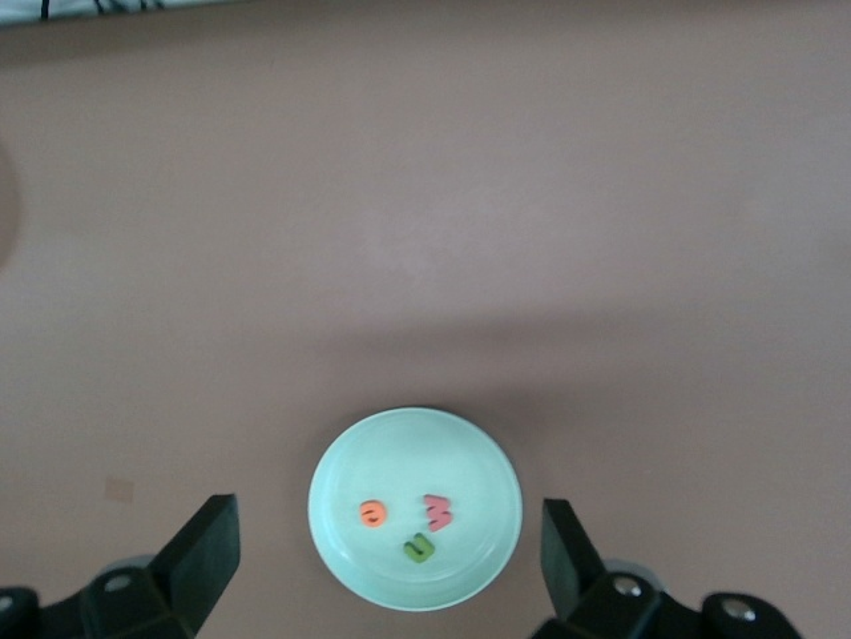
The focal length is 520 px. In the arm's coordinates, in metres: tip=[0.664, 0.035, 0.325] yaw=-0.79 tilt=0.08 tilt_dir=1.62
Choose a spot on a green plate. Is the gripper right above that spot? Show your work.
Green plate: at (400, 454)
Spot straight below the gripper: (435, 363)
Error right in the picture ≈ -0.034 m
Error up in the picture ≈ -0.088 m
Picture right, in the arm's axes = (cos(yaw), sin(yaw)) = (cos(-0.79), sin(-0.79)) = (0.704, -0.710)
Picture up, in the arm's axes = (-sin(yaw), cos(yaw)) = (0.710, 0.704)
Move = error right × picture right + error up × picture up = -0.034 × (0.704, -0.710) + (-0.088) × (0.710, 0.704) = (-0.086, -0.038) m
Target = tip + move = (0.664, 0.035) + (-0.086, -0.038) = (0.578, -0.003) m
Length of the move = √((-0.086)² + (-0.038)²) = 0.094 m
Lined up (within 0.02 m)? 0.094 ≥ 0.02, so no
